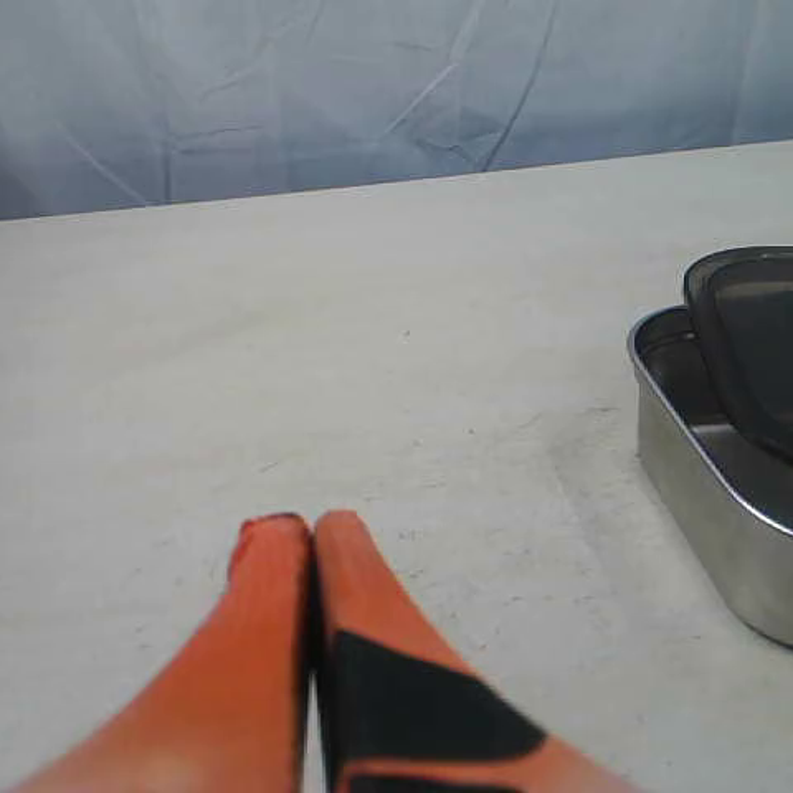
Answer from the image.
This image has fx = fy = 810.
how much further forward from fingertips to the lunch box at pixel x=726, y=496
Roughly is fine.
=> Around 14 cm.
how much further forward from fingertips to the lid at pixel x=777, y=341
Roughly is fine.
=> Around 20 cm.
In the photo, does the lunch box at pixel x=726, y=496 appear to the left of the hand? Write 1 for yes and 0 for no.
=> 0
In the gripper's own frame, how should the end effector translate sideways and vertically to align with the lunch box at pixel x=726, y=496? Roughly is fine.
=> Right 14 cm, then down 7 cm.
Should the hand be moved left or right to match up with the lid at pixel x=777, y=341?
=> Right.
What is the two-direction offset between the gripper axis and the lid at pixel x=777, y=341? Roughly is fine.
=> Right 18 cm, then down 3 cm.
